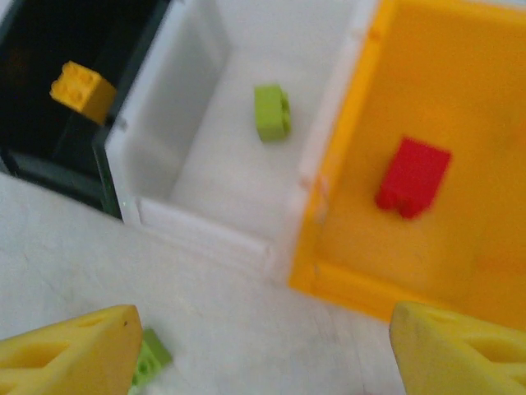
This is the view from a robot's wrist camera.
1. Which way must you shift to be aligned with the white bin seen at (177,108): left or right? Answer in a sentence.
In the photo, the white bin seen at (177,108) is found to the left of the gripper.
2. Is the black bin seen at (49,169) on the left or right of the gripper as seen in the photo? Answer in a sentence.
To center on the black bin seen at (49,169), the arm must translate left.
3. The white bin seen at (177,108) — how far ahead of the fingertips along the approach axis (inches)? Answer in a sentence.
The fingertips would draw even with the white bin seen at (177,108) after a forward move of 6.4 inches.
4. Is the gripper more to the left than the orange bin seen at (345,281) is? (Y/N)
Y
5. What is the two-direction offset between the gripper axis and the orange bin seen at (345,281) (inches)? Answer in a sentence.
The alignment correction needed for the orange bin seen at (345,281) in the gripper frame is 1.8 inches right and 1.9 inches down.
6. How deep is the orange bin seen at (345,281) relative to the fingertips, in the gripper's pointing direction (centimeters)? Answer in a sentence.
The along-axis distance from the fingertips to the orange bin seen at (345,281) works out to 7.5 centimeters.
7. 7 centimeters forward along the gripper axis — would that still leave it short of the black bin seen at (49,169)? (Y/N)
Y
